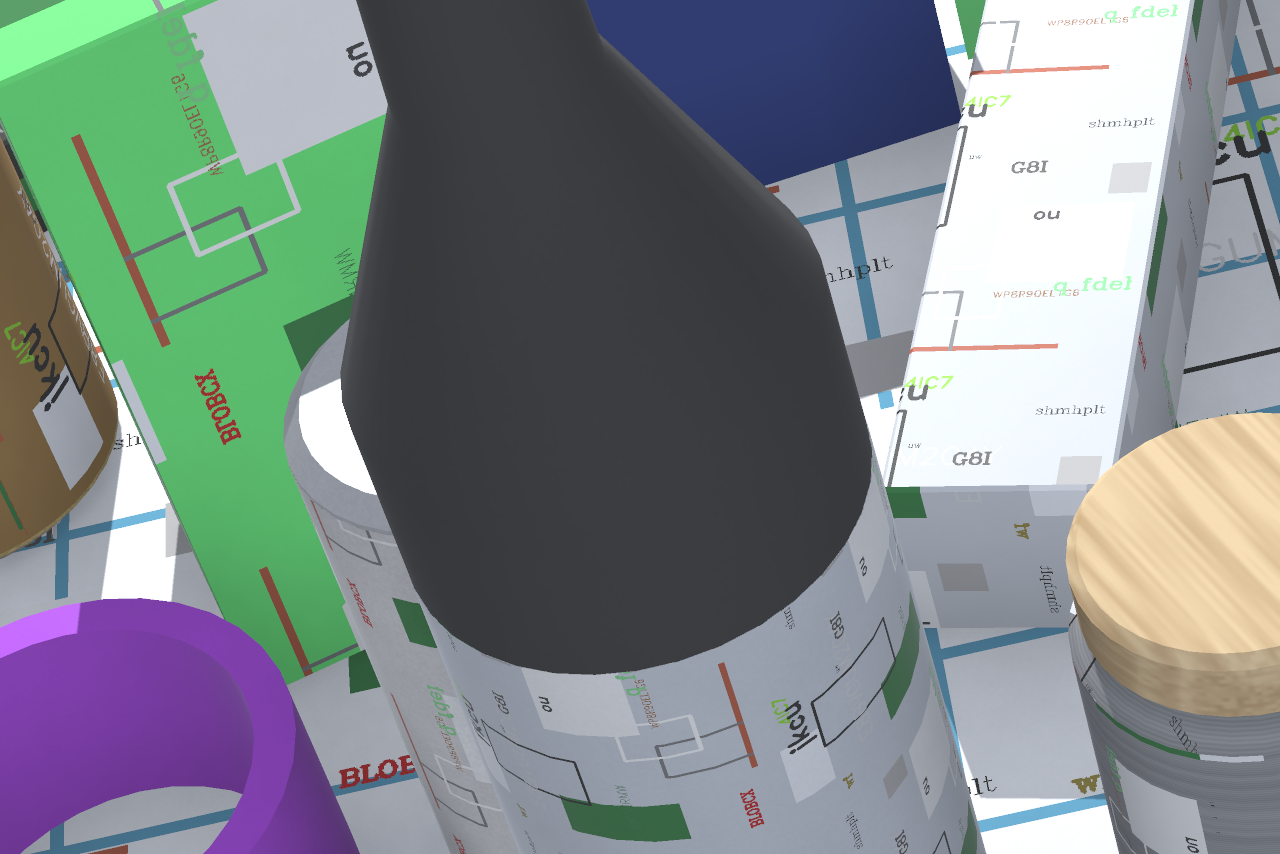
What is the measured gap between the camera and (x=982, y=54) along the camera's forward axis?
886mm

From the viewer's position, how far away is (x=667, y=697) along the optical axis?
2.095 ft

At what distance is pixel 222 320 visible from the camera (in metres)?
0.796

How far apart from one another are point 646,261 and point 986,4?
0.314m

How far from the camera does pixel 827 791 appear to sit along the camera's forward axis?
0.664 m

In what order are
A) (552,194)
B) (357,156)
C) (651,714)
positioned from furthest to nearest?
(357,156), (651,714), (552,194)

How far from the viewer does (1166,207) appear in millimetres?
848

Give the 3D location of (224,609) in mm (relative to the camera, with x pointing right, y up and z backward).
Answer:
(-83, -37, -841)

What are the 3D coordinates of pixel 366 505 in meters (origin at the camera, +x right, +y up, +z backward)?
(-0.047, -0.013, -0.716)

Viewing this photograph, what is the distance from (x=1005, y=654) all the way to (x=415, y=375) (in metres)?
0.240

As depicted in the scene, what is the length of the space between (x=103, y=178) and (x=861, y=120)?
0.221 metres

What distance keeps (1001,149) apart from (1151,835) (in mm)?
208

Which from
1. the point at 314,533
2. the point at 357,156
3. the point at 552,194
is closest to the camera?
the point at 552,194

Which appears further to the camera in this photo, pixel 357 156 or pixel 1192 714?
pixel 357 156

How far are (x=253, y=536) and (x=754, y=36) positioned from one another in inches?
6.50

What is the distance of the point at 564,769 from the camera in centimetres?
65.6

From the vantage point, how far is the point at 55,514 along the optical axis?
0.904m

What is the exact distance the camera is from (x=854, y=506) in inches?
25.33

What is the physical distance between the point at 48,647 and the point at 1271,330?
25.9 centimetres

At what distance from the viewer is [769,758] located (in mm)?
653

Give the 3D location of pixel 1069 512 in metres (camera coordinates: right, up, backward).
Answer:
(0.082, -0.016, -0.797)

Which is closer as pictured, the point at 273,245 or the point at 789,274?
the point at 789,274
